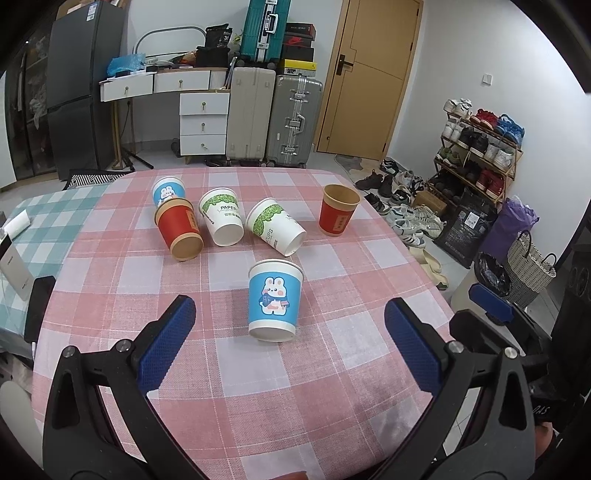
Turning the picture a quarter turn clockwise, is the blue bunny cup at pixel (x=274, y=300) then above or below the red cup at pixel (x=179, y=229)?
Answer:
below
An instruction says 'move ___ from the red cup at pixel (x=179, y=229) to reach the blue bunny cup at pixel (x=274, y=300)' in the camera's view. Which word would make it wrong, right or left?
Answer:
left
